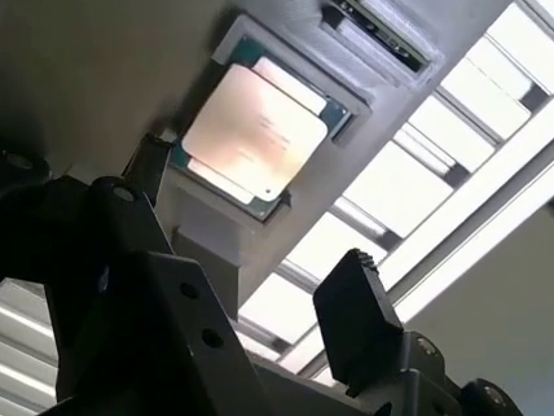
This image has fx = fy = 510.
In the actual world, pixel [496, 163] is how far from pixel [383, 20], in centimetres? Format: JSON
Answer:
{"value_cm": 9.4}
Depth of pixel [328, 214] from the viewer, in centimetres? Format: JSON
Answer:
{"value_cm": 22.5}
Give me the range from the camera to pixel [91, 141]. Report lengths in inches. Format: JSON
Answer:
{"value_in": 7.6}
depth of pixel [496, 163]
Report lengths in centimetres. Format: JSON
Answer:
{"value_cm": 21.9}
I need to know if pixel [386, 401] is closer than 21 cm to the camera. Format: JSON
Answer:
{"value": true}
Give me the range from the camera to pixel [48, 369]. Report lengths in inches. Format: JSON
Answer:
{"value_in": 10.3}
